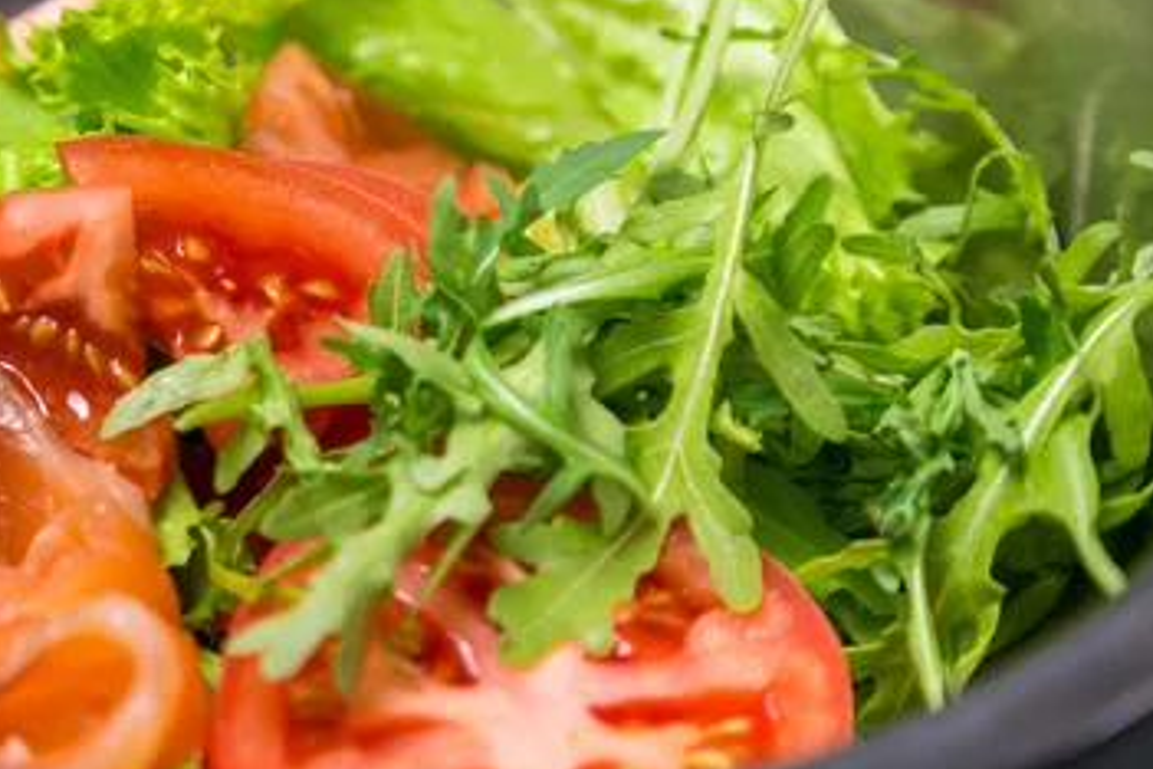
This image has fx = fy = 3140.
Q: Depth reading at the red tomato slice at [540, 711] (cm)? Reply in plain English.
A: Relative to the camera, the red tomato slice at [540, 711] sits at a depth of 32 cm.
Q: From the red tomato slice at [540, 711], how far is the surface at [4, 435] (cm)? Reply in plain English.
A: The segment joining the red tomato slice at [540, 711] and the surface at [4, 435] has a length of 7 cm.
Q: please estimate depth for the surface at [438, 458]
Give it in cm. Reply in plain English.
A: From where the picture was taken, the surface at [438, 458] is about 33 cm away.
